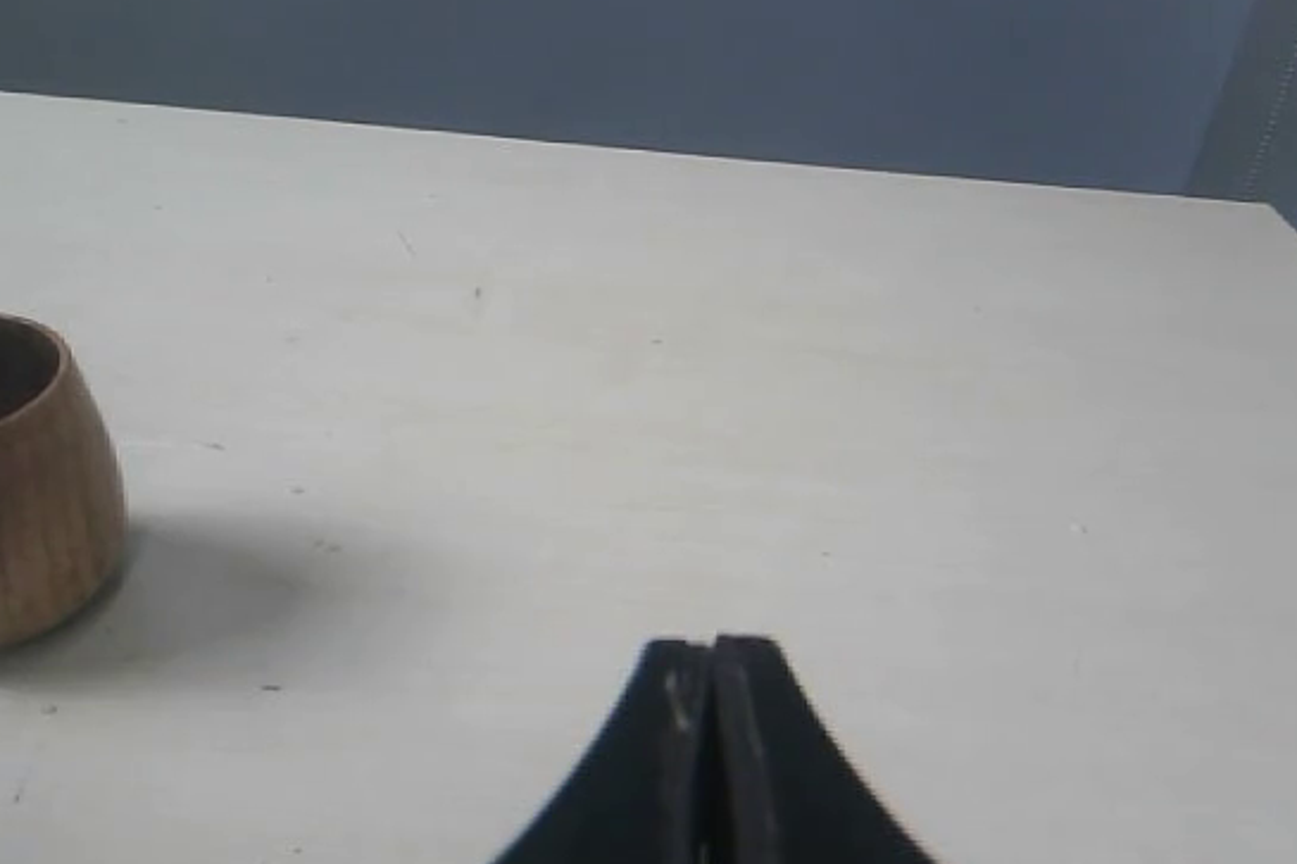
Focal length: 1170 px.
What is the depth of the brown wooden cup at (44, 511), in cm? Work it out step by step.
True size ~ 8.4 cm
Edge pixels: (44, 327), (44, 634)
Apparent size = 634 - 327 = 307 px
Depth = focal length * true size / apparent size = 1170 * 8.4 / 307 = 32.0 cm
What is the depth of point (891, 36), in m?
0.89
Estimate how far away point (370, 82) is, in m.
0.89
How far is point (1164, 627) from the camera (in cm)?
38.8
